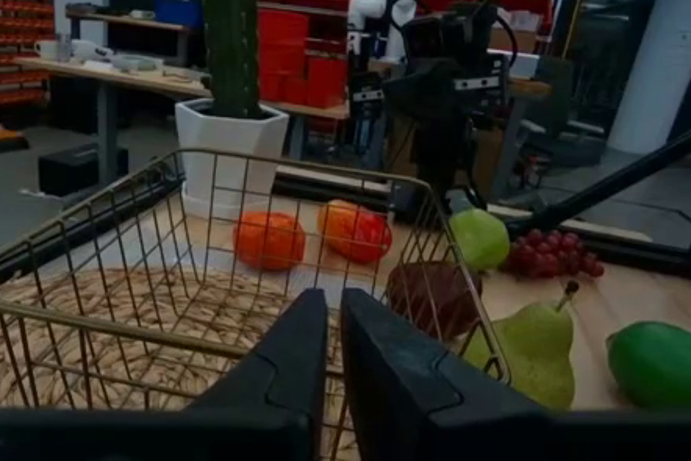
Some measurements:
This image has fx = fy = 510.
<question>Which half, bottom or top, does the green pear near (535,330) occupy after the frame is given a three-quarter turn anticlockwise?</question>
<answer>bottom</answer>
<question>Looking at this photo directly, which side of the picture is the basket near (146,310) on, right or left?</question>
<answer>left</answer>
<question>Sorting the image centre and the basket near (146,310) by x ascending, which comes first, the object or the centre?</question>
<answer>the object</answer>
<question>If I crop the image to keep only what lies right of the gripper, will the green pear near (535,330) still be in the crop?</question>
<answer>yes</answer>
